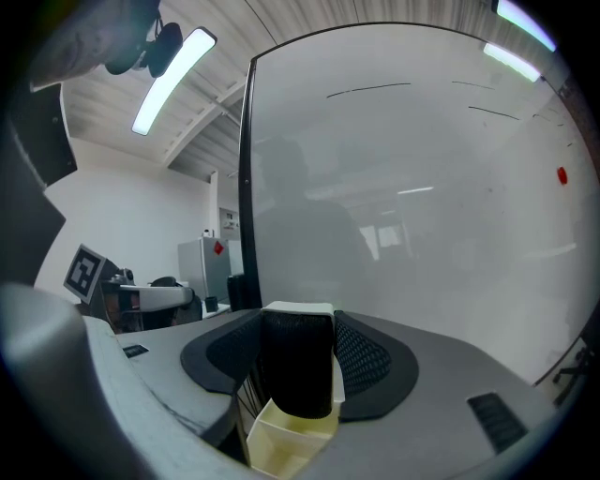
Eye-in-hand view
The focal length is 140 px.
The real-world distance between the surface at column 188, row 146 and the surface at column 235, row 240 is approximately 213 cm.
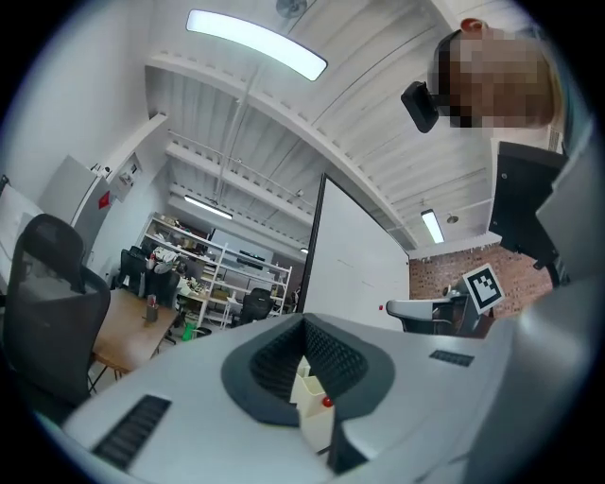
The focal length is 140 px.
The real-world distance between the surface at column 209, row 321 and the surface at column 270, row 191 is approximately 383 cm.
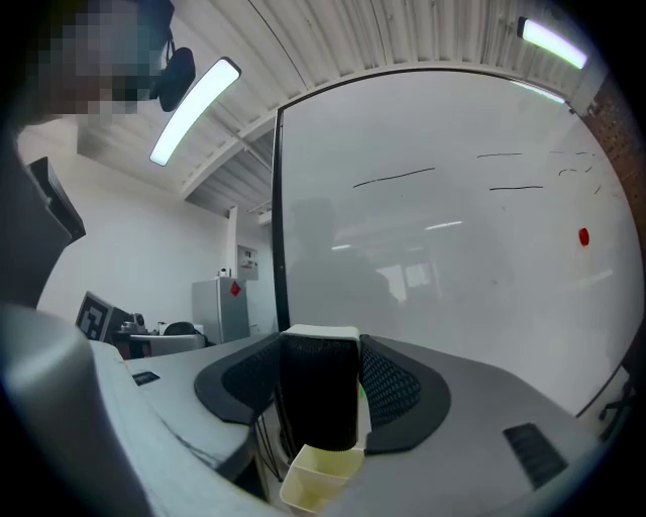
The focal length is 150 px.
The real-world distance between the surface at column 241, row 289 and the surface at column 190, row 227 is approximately 149 cm.
